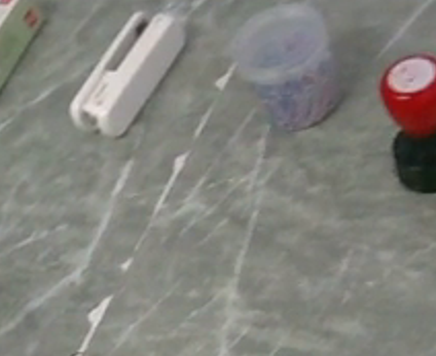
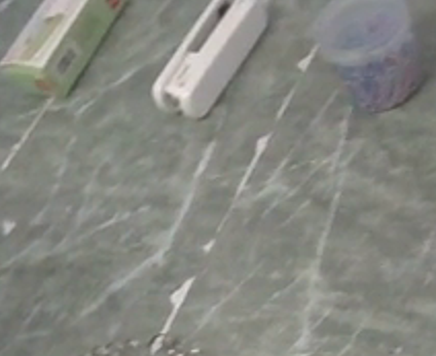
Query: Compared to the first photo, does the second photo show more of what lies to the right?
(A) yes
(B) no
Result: (B)
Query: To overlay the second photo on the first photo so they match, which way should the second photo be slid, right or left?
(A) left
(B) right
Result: (A)
